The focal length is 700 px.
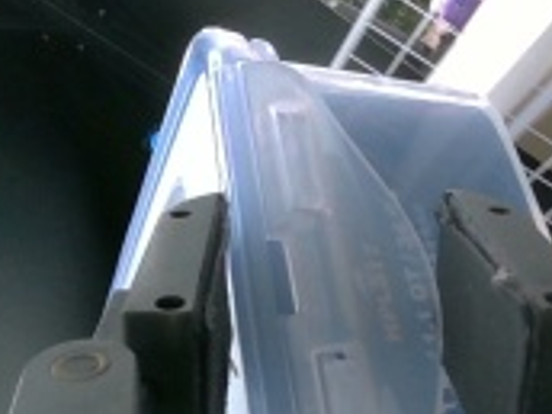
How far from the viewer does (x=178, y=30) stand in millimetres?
1638

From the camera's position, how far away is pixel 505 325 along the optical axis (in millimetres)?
82

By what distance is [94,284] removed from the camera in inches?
61.69

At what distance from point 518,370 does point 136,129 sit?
68.13 inches

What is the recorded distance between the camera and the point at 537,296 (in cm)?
7.8

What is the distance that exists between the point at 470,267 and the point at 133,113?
173.4 cm

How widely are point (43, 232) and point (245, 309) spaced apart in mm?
1565

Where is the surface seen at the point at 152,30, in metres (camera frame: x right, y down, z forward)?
(-0.295, -0.421, 1.667)

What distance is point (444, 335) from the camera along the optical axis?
106 millimetres

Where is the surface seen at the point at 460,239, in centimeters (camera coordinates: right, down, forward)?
(2.6, 0.5, 9.8)

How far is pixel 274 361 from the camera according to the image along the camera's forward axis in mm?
90

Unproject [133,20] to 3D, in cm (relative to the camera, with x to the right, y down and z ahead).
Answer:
(-34.3, -44.7, 167.5)

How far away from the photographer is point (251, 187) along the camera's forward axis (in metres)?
0.11

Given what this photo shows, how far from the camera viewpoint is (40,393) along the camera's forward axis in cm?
6.7

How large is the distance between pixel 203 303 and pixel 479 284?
36mm

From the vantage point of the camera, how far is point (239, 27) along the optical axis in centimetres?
156.3

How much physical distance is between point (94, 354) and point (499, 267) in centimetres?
4.9
